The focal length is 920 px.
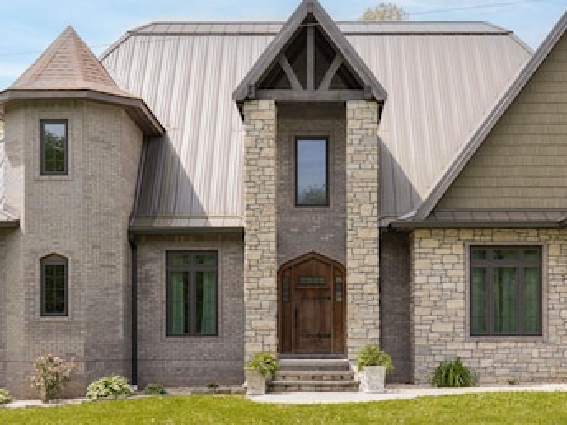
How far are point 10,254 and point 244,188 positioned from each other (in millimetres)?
5108

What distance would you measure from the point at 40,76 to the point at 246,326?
6.72m

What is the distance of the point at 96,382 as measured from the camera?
1797 cm

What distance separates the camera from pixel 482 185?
1898 cm

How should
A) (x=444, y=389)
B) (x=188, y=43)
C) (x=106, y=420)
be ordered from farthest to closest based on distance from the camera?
(x=188, y=43), (x=444, y=389), (x=106, y=420)

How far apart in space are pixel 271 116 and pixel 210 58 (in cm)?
592

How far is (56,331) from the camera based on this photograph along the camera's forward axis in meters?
18.8

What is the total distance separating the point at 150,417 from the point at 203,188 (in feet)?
25.5

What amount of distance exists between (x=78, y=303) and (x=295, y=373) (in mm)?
4613

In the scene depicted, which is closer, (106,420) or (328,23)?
(106,420)

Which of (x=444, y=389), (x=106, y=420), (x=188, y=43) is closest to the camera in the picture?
(x=106, y=420)

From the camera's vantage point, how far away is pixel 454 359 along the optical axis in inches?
729

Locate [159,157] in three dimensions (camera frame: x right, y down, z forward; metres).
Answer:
(-2.92, -1.30, 21.77)

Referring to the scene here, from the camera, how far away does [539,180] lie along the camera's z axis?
1896 cm

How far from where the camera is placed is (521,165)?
19.0 m

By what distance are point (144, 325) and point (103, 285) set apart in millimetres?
1695

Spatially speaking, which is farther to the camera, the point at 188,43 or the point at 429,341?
the point at 188,43

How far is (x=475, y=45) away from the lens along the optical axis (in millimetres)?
24082

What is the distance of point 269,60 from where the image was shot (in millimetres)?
18510

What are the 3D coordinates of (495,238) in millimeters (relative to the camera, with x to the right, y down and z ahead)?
(4371, 526, 18772)

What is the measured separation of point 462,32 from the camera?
24.3 m

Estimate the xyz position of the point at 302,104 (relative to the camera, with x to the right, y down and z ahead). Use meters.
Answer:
(0.41, -2.32, 19.72)

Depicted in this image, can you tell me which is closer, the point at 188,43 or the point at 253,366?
the point at 253,366
